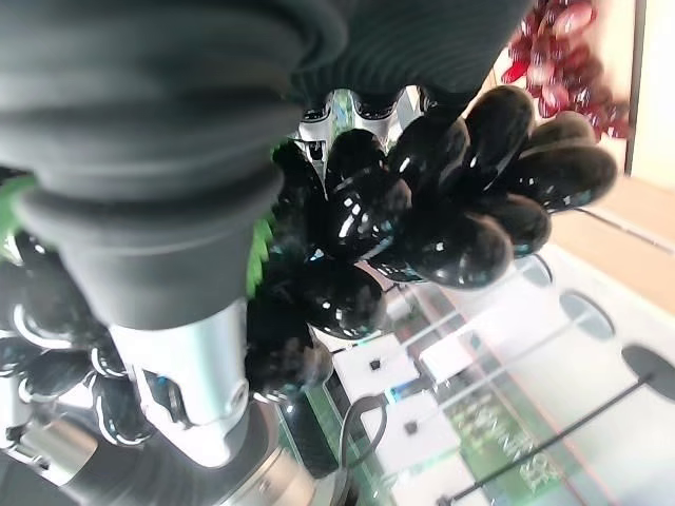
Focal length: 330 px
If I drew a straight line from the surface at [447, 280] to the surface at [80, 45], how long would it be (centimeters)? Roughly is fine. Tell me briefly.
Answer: A string stretched from the surface at [447, 280] to the surface at [80, 45] would measure 8 cm.
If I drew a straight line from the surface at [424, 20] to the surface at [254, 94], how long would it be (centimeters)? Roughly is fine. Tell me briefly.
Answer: A string stretched from the surface at [424, 20] to the surface at [254, 94] would measure 4 cm.
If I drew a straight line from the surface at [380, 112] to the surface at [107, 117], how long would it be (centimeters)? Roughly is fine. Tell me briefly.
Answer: A string stretched from the surface at [380, 112] to the surface at [107, 117] would measure 11 cm.
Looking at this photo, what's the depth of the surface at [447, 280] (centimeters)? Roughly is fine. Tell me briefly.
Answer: The surface at [447, 280] is at a depth of 8 cm.
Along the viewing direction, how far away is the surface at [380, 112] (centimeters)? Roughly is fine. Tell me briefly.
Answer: Relative to the camera, the surface at [380, 112] sits at a depth of 13 cm.
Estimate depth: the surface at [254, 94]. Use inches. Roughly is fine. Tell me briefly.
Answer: Looking through the camera, the surface at [254, 94] is about 2 in away.
